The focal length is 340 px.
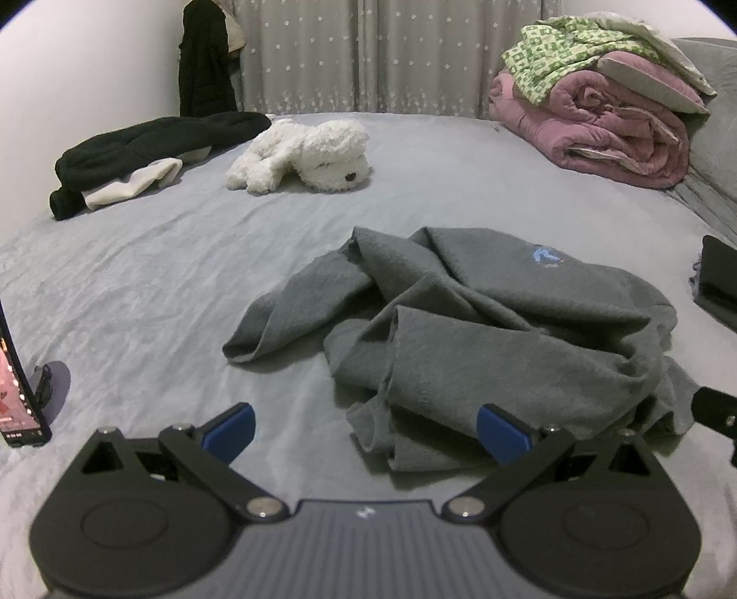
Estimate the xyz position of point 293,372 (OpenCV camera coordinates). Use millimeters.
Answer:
(-53, 35, 248)

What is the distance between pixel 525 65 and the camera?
31.85 inches

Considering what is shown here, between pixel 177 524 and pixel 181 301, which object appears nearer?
pixel 177 524

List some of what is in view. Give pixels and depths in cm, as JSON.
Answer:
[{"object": "grey sweatshirt", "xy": [484, 332], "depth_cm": 21.4}, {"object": "bed", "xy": [137, 286], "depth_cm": 33.5}, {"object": "pale sock", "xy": [134, 182], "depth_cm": 59.6}, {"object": "dark garment", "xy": [152, 143], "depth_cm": 62.2}]

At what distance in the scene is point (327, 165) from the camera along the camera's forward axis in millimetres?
505

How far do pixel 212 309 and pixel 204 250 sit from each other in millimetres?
130

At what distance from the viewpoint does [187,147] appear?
0.701 metres

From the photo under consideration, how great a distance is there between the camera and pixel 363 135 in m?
0.508

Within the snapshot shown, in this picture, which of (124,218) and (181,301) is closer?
(181,301)

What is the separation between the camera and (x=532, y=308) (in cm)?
23.2

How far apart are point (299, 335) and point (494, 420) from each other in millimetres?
170

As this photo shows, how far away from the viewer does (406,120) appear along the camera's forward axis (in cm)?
111.8

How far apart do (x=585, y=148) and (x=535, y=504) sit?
0.960m

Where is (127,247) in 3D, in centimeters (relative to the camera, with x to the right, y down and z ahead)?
(-35.2, -11.3, 41.1)

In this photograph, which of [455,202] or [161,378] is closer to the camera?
[161,378]

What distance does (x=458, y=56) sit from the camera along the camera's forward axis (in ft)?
5.499

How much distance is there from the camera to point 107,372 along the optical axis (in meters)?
0.241

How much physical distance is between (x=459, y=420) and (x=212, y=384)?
0.579ft
